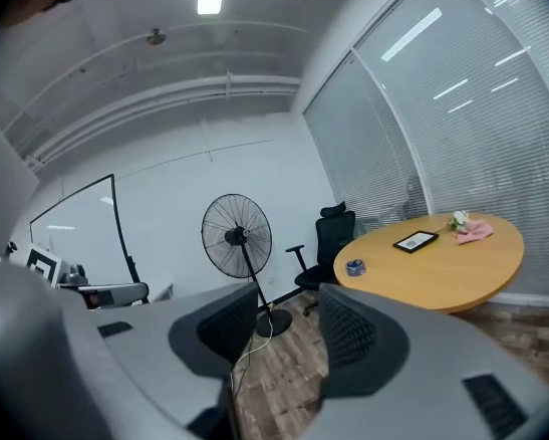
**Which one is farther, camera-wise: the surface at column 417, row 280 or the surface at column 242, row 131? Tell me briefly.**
The surface at column 242, row 131, it's more distant.

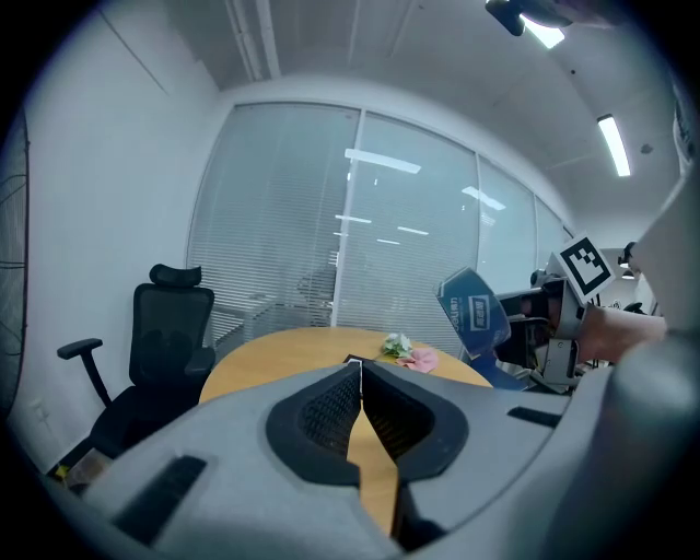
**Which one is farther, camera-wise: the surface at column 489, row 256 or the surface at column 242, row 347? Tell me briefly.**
The surface at column 489, row 256, it's more distant.

